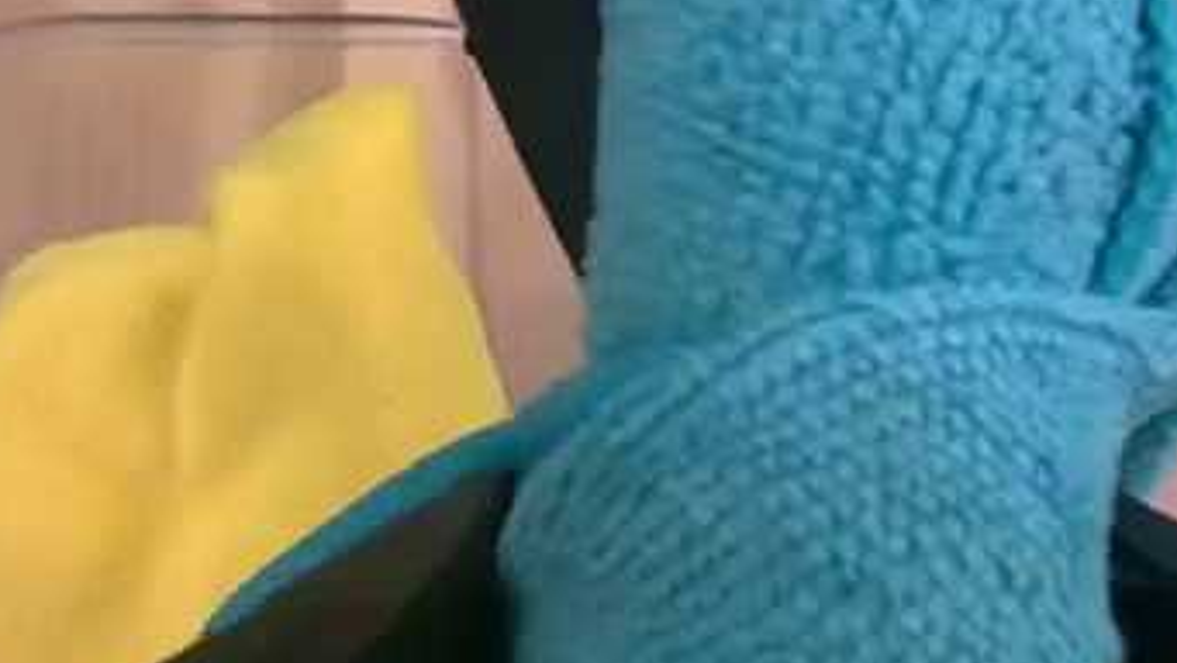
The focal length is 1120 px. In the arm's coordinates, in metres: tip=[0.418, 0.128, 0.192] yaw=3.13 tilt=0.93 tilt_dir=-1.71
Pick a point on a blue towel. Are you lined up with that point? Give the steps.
Blue towel: pixel (930, 167)
Spot straight below the gripper: (796, 512)
Gap right in the image: about -0.003 m
Gap up in the image: about 0.003 m
Image right, in the arm's axes = (cos(yaw), sin(yaw)) = (cos(3.13), sin(3.13)) = (-1.000, 0.012)
Image up, in the arm's axes = (-sin(yaw), cos(yaw)) = (-0.012, -1.000)
Move = gap right * image right + gap up * image up = -0.003 * (-1.000, 0.012) + 0.003 * (-0.012, -1.000) = (0.003, -0.003) m
Target = tip + move = (0.418, 0.128) + (0.003, -0.003) = (0.421, 0.125) m
Distance to move = sqrt(0.003^2 + (-0.003)^2) = 0.004 m
Lined up (within 0.02 m)? 0.004 < 0.02, so yes
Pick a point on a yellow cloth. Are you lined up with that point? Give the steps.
Yellow cloth: pixel (208, 371)
Spot straight below the gripper: (796, 512)
Gap right in the image: about -0.090 m
Gap up in the image: about 0.067 m
Image right, in the arm's axes = (cos(yaw), sin(yaw)) = (cos(3.13), sin(3.13)) = (-1.000, 0.012)
Image up, in the arm's axes = (-sin(yaw), cos(yaw)) = (-0.012, -1.000)
Move = gap right * image right + gap up * image up = -0.090 * (-1.000, 0.012) + 0.067 * (-0.012, -1.000) = (0.089, -0.068) m
Target = tip + move = (0.418, 0.128) + (0.089, -0.068) = (0.507, 0.060) m
Distance to move = sqrt(0.089^2 + (-0.068)^2) = 0.112 m
Lined up (within 0.02 m)? 0.112 >= 0.02, so no
